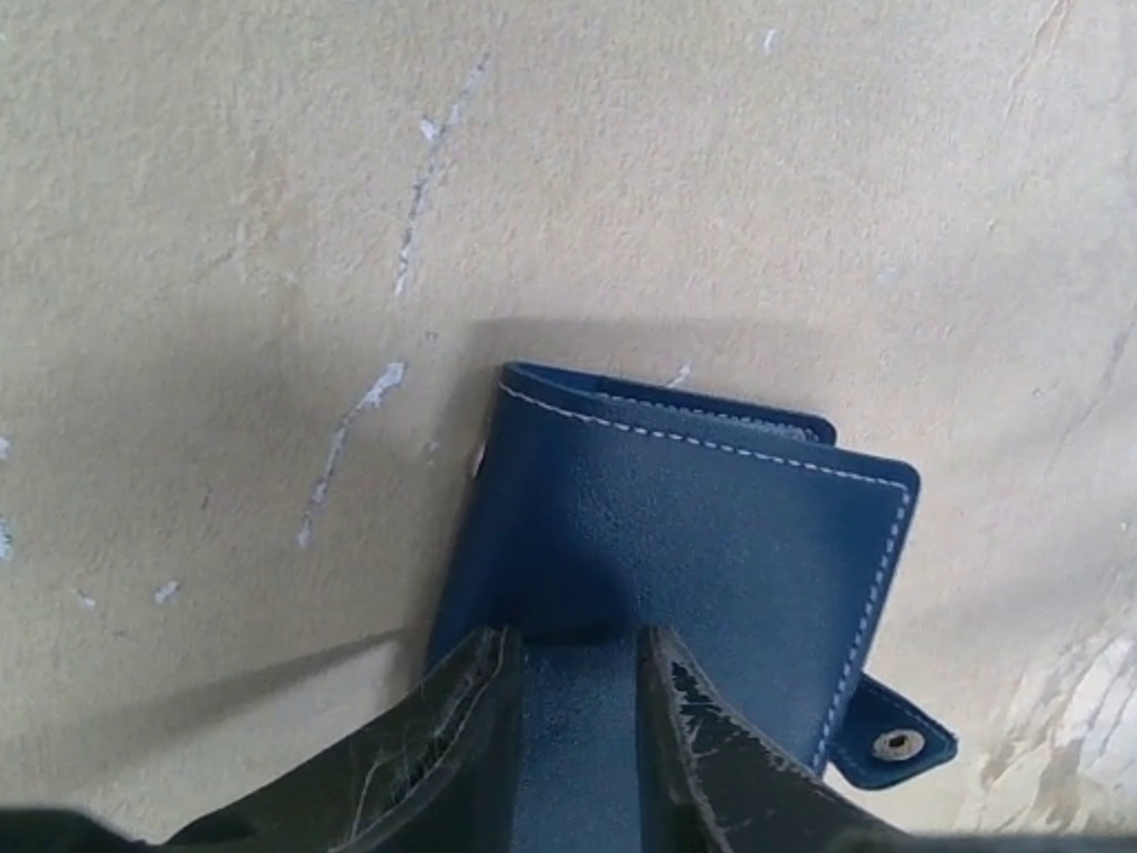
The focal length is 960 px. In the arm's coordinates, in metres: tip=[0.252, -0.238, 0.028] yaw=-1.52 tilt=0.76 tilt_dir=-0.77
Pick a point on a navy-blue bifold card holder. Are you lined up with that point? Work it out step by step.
Navy-blue bifold card holder: pixel (672, 510)
Going straight down, the gripper lands at: (561, 637)
Offset right in the picture ≈ 0.018 m
Offset up in the picture ≈ 0.019 m
Picture right, in the arm's axes = (cos(yaw), sin(yaw)) = (cos(-1.52), sin(-1.52)) = (0.051, -0.999)
Picture up, in the arm's axes = (-sin(yaw), cos(yaw)) = (0.999, 0.051)
Move = offset right * picture right + offset up * picture up = 0.018 * (0.051, -0.999) + 0.019 * (0.999, 0.051) = (0.020, -0.017) m
New position = tip + move = (0.252, -0.238) + (0.020, -0.017) = (0.272, -0.255) m
Length of the move = sqrt(0.020^2 + (-0.017)^2) = 0.026 m
Lined up (within 0.02 m)? 0.026 >= 0.02, so no
